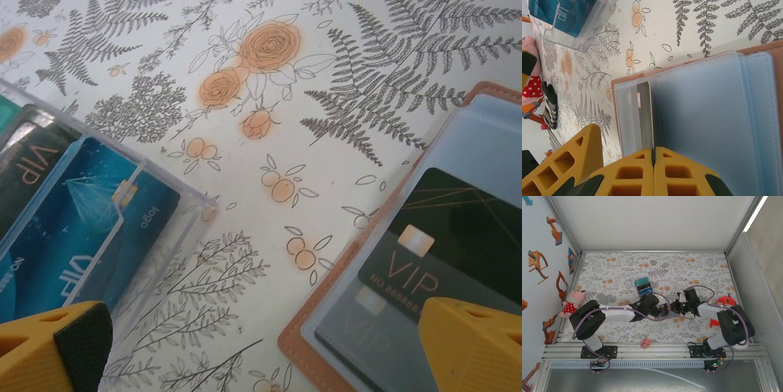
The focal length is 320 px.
**How far sideways, vertically and forward or back is the dark card at [457, 220] from the tool tip? (Unit: inches)**
Right: 3.1 inches, up: 0.3 inches, forward: 1.7 inches.

